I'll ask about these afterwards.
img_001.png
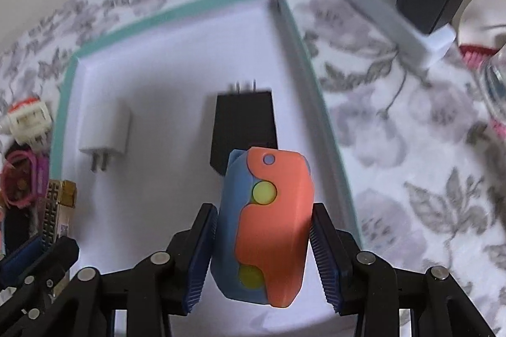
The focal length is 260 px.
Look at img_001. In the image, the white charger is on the left.
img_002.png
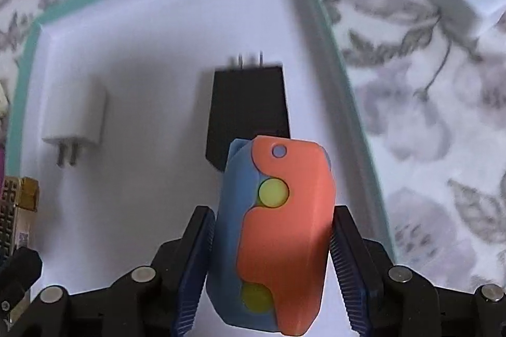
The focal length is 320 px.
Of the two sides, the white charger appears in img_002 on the left.
